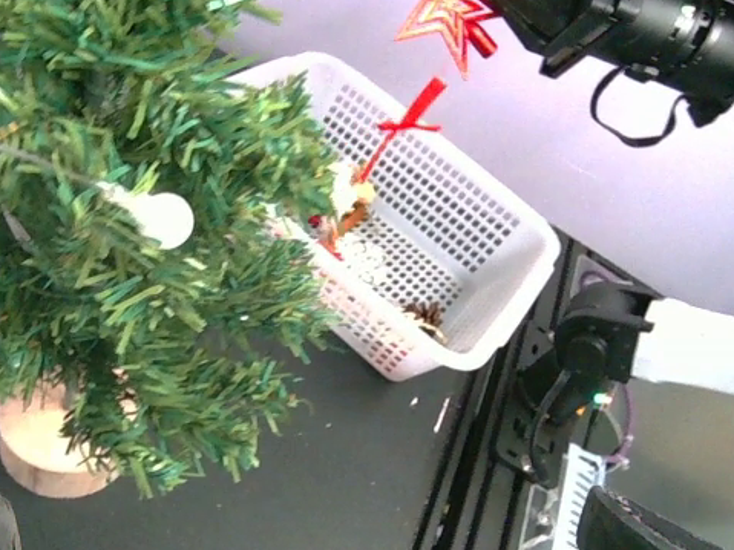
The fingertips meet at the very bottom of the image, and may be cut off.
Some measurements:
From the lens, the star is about thirty-eight centimetres away.
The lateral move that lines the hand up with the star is nine centimetres right.
